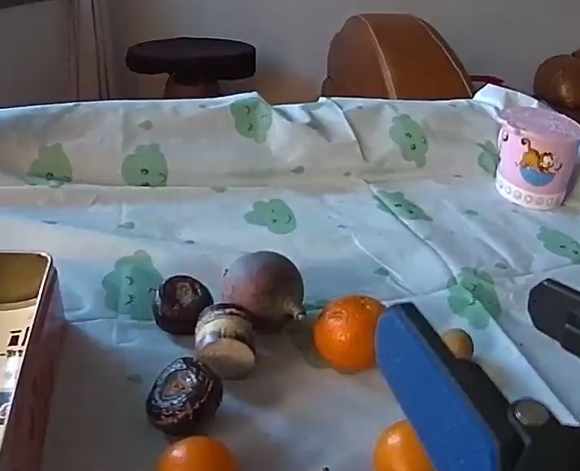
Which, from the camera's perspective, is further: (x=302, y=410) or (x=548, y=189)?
(x=548, y=189)

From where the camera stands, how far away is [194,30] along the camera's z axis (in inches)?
95.06

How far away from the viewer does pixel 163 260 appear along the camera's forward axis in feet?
1.139

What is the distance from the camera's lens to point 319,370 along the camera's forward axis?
0.910 ft

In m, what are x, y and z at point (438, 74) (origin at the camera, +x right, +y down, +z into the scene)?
(0.452, -0.448, 1.367)

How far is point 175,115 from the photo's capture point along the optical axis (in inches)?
19.02

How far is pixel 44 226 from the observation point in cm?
35.8

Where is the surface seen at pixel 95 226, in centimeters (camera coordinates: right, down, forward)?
(-15.6, -0.5, 38.0)

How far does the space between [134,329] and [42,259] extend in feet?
0.227

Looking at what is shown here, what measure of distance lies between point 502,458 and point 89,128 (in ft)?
1.534

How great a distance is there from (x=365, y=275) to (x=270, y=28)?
7.655 feet

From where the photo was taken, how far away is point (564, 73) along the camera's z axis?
7.209 feet

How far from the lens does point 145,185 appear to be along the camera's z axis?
45.5 centimetres

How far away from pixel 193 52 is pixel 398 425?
6.865 ft

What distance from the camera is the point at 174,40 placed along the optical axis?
89.19 inches

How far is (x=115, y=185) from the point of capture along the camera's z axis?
445mm

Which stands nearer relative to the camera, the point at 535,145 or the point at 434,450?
the point at 434,450

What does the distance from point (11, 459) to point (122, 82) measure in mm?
2518

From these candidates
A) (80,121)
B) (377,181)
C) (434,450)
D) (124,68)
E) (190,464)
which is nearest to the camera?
(434,450)

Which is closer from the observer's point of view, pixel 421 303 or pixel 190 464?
pixel 190 464

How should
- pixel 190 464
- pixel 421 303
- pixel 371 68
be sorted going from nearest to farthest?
pixel 190 464 < pixel 421 303 < pixel 371 68

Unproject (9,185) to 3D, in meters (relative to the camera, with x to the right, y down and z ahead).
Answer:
(-0.253, -0.042, 0.399)

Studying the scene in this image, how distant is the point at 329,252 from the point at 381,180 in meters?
0.158
